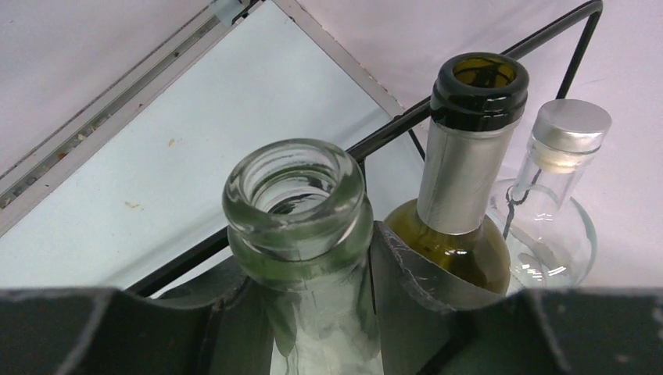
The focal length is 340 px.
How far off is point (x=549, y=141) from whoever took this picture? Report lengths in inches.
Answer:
Estimated at 7.0 inches.
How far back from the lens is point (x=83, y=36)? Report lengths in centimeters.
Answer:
I'd estimate 23.8 centimeters.
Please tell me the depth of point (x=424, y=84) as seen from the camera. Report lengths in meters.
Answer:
Its depth is about 0.345 meters.
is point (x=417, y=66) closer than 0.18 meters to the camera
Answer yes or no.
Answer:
no
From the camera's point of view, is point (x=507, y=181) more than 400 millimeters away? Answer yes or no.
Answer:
no
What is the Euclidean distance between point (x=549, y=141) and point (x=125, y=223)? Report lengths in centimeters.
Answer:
Somewhere around 29.7 centimeters.
